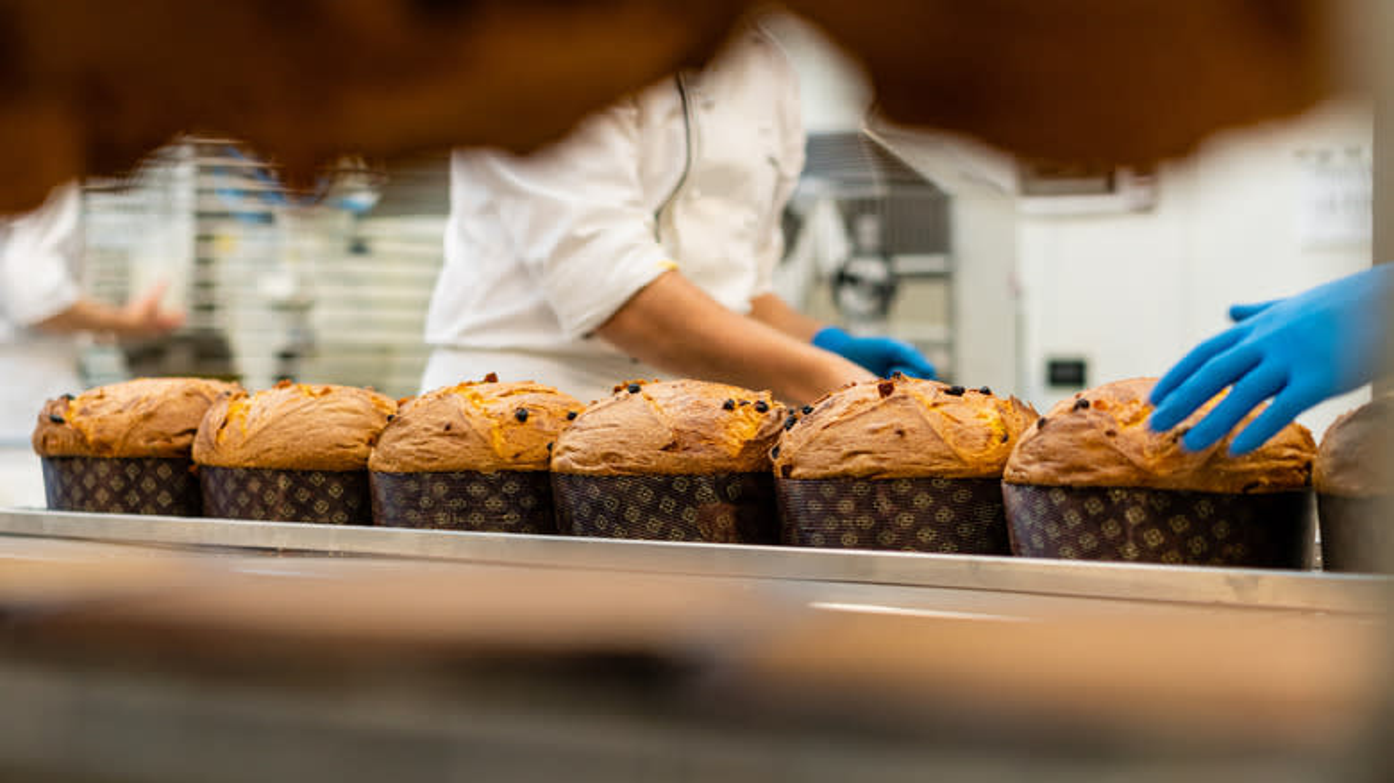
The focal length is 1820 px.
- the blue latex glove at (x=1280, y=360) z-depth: 1153mm
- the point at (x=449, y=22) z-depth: 757mm
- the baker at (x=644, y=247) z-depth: 1872mm
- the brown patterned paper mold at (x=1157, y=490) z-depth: 1224mm
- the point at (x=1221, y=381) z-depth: 1179mm
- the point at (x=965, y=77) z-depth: 748mm
